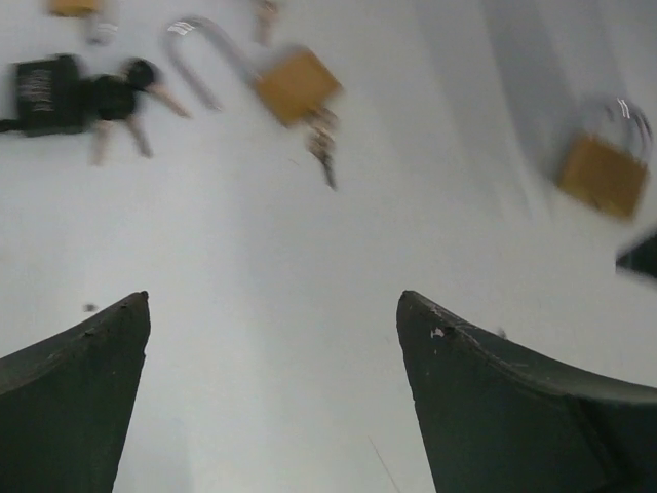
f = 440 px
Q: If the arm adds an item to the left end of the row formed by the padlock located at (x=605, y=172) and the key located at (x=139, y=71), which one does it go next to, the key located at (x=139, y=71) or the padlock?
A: the key
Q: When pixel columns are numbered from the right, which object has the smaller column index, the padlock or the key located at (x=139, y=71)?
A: the padlock
